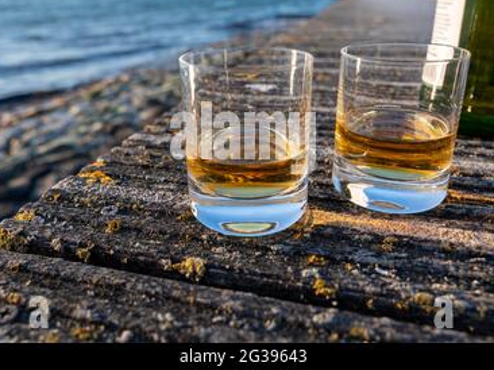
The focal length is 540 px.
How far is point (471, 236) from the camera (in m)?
0.29
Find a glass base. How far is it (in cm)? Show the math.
Location: (390, 192)
Endpoints: (334, 184), (446, 197)
Apparent size = sqrt((446 - 334)^2 + (197 - 184)^2) = 113 px
True size: about 6.5 cm
Depth = focal length * true size / apparent size = 540 * 6.5 / 113 = 31.1 cm
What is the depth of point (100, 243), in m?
0.29
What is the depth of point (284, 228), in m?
0.30
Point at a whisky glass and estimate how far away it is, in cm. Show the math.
Location: (247, 138)
Endpoints: (246, 49), (250, 235)
Apparent size = sqrt((250 - 246)^2 + (235 - 49)^2) = 186 px
True size: about 10.4 cm
Depth = focal length * true size / apparent size = 540 * 10.4 / 186 = 30.2 cm
